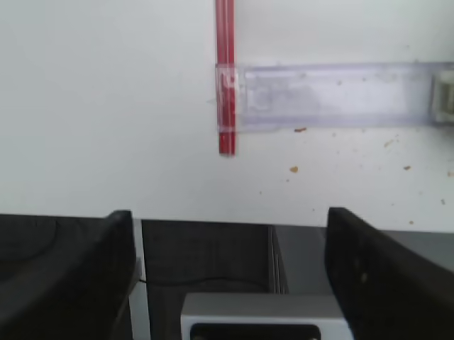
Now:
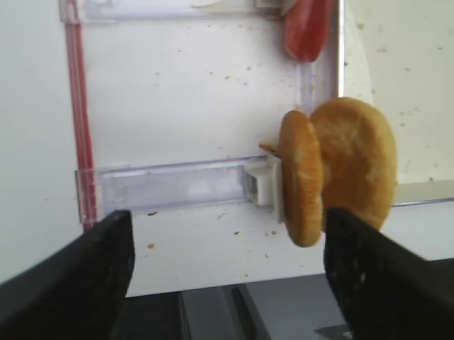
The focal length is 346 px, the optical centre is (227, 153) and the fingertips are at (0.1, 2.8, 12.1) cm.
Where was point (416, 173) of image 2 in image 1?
out of view
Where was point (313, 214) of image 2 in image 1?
out of view
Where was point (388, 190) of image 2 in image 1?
out of view
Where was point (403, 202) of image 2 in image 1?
out of view
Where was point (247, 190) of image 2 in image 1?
[437, 109]
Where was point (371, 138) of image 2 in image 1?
out of view
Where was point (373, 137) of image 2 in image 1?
out of view
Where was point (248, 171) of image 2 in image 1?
[448, 83]
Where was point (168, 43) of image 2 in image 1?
out of view
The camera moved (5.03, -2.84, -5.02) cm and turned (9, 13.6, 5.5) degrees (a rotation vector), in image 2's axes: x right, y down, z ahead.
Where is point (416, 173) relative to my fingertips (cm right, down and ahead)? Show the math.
Same point in image 1: out of view, so can't triangulate
Estimated depth ~ 28.8 cm
Right of the camera ~ 15.5 cm
Down from the camera ~ 1.6 cm
Offset = (right, down, depth) - fingertips = (15.5, 1.6, 28.8) - (0.1, 2.8, 12.1) = (15.4, -1.2, 16.7) cm
Between the fingers? no
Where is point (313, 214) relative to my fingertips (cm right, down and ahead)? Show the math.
Same point in image 1: out of view, so can't triangulate
Estimated depth ~ 18.7 cm
Right of the camera = (x - centre x) * depth / focal length = (313 - 227) * 18.7 / 346 = 4.6 cm
Down from the camera = (y - centre y) * depth / focal length = (214 - 153) * 18.7 / 346 = 3.3 cm
Offset = (right, down, depth) - fingertips = (4.6, 3.3, 18.7) - (0.1, 2.8, 12.1) = (4.5, 0.5, 6.6) cm
Between the fingers? no
